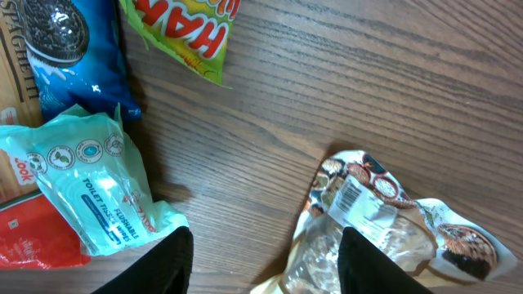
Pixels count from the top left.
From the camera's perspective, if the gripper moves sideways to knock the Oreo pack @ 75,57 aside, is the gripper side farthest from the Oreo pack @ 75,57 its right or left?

right

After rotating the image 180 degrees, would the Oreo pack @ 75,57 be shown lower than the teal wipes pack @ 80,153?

yes

